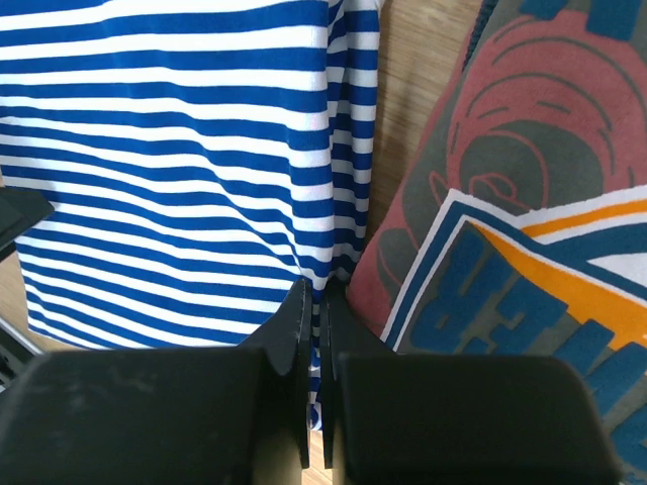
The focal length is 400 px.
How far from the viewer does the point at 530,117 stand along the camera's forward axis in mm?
81

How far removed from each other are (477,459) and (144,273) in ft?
0.602

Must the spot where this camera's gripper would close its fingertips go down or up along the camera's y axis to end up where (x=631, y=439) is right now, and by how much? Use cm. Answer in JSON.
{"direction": "down", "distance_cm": 3.2}

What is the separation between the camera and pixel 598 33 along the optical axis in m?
0.070

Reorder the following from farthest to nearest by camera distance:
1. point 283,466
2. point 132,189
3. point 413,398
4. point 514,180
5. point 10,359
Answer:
point 10,359, point 132,189, point 514,180, point 283,466, point 413,398

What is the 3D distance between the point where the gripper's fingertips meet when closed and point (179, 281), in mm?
70

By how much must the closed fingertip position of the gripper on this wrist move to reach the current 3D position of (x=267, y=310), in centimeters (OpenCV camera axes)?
(-2.1, 1.1, 1.7)

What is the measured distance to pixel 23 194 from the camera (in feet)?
0.565

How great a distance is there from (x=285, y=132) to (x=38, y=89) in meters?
0.114

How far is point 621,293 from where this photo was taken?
88mm

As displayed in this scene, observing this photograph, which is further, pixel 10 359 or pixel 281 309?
pixel 10 359

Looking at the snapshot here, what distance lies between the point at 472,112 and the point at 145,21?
0.110 metres

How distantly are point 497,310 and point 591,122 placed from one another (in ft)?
0.163

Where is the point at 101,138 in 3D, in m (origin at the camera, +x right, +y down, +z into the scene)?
(-0.092, -0.042, 0.161)

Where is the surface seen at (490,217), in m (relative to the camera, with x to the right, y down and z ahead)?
(0.039, -0.006, 0.094)

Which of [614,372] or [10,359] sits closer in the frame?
[614,372]

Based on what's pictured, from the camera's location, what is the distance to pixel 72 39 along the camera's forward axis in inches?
5.71

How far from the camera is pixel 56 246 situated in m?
0.197

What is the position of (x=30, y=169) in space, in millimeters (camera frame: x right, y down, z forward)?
(-136, -34, 181)

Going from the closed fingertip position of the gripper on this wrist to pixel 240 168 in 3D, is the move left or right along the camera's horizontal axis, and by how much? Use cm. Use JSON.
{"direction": "left", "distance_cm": 2.7}

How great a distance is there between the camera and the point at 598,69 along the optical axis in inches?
2.84

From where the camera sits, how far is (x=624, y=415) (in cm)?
9.9

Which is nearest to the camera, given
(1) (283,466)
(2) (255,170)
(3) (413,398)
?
(3) (413,398)

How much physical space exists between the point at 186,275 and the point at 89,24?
10.2 cm

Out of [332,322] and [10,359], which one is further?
[10,359]

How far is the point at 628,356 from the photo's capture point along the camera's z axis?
0.092 m

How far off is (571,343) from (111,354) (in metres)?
0.103
